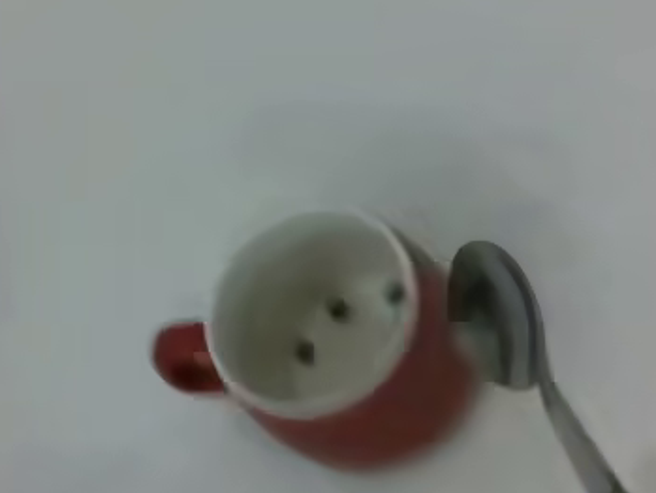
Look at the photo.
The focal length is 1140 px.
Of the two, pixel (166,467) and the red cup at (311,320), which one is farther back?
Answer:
Pixel (166,467).
